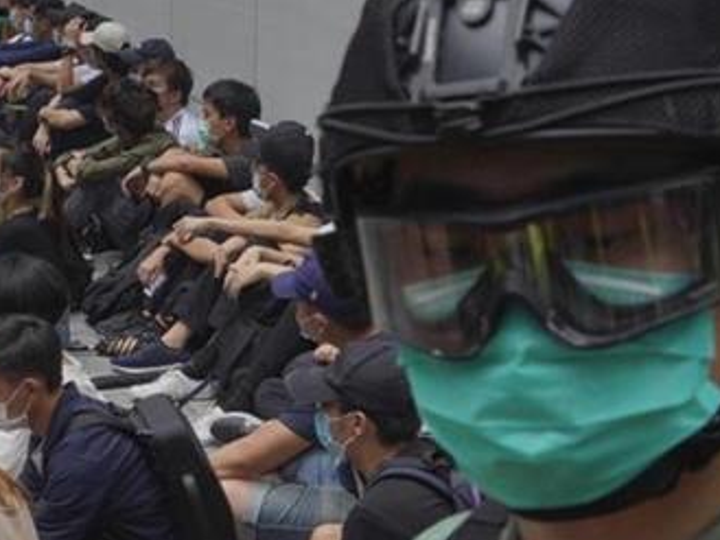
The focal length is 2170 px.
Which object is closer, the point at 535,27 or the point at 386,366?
the point at 535,27

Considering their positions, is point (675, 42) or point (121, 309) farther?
point (121, 309)

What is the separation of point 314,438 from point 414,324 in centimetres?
541

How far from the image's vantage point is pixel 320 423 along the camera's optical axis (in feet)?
22.6

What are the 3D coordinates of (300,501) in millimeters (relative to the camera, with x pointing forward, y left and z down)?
(7105, 193, 762)

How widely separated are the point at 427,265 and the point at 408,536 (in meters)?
3.31

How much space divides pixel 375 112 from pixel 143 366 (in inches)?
324

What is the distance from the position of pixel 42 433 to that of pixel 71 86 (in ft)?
27.4

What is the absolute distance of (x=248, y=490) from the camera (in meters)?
7.16

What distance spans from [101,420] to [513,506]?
15.5 feet

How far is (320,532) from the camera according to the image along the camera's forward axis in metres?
6.73

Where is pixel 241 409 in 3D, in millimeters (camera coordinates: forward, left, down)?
(8700, 474, 563)

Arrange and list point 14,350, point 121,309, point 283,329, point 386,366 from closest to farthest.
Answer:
point 386,366, point 14,350, point 283,329, point 121,309

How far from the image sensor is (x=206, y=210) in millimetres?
10458

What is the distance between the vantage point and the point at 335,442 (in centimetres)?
623

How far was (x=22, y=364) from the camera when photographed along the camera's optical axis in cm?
636

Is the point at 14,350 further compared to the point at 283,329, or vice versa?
the point at 283,329

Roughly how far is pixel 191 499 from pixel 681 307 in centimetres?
473

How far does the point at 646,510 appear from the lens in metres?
1.74

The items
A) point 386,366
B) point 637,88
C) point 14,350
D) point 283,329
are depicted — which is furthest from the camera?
point 283,329

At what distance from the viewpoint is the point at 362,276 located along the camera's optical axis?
74.3 inches

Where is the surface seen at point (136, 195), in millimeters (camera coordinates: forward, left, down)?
(11674, 1203, -403)

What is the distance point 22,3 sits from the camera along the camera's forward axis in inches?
677
